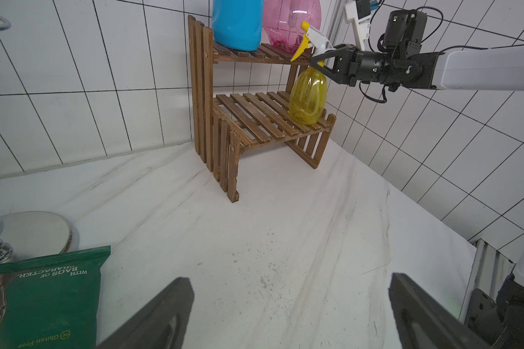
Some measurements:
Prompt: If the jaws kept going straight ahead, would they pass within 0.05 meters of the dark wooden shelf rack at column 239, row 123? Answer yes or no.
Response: no

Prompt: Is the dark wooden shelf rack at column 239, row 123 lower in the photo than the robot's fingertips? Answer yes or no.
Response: no

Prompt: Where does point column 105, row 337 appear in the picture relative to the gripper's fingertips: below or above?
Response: below

